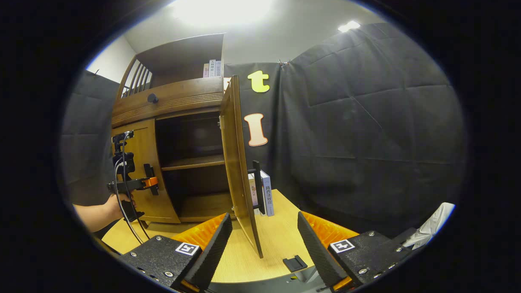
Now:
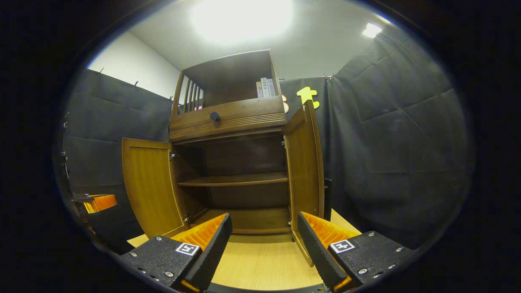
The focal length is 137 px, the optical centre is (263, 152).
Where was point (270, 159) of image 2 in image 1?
[212, 141]
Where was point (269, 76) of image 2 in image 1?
[218, 58]
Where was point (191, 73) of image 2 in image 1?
[143, 56]
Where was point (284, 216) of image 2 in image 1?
[227, 201]
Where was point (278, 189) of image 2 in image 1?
[218, 173]
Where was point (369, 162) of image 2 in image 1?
[315, 146]
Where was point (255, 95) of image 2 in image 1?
[200, 77]
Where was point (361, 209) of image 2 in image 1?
[310, 192]
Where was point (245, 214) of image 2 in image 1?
[191, 201]
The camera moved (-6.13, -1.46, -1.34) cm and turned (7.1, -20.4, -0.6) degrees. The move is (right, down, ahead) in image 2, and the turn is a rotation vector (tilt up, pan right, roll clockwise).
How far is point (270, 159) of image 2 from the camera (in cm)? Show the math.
In image 1: (212, 141)
Lens distortion: small
Corrected for the turn = (212, 141) rotated by (-7.1, 20.4, 0.6) degrees = (263, 158)
Shift in x = 263 - 270 = -7 px, too small to triangulate
Depth by eye: about 88.9 cm
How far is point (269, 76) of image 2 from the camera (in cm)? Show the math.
In image 1: (218, 58)
Lens distortion: too large to triangulate
Depth by eye: about 82.3 cm
